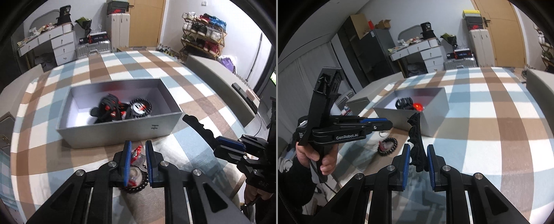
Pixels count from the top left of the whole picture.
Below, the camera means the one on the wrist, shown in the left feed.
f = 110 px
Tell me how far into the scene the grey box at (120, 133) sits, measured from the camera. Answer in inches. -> Approximately 5.8 in.
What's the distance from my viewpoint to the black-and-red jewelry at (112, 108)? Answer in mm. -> Approximately 159 mm.
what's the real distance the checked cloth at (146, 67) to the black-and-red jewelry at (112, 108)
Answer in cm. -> Approximately 27.6 cm.
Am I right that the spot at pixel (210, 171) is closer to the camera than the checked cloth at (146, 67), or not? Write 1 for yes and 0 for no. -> 1
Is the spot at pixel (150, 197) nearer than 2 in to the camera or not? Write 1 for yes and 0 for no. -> 0
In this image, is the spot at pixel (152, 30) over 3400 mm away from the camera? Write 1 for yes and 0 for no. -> 0
